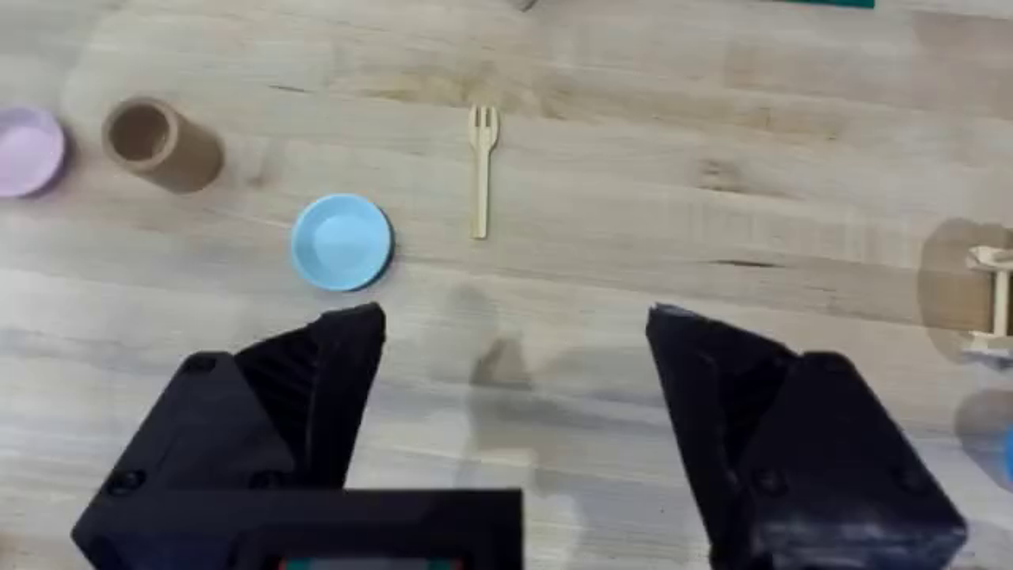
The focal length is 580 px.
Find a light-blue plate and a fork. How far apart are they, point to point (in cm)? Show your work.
Light-blue plate: pixel (342, 231), depth ≈ 46.4 cm
Fork: pixel (483, 127), depth ≈ 47.7 cm
Offset in the image plane ≈ 14.2 cm
Depth offset = 47.7 - 46.4 = 1.3 cm
Straight-line distance = √(offset in the image plane² + depth offset²) = √(14.2² + 1.3²) = 14.3 cm
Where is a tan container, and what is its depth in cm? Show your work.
Location: (163, 149)
Edges: (143, 176), (181, 116)
Size in the image = √((181 - 143)² + (176 - 116)²) = 71 px
True size ≈ 5.2 cm
Depth = focal length · true size / size in the image = 580 · 5.2 / 71 = 42.5 cm
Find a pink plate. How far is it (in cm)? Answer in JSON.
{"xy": [34, 141], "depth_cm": 47.8}
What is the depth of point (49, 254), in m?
0.47
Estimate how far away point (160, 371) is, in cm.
45.6
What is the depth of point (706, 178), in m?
0.47
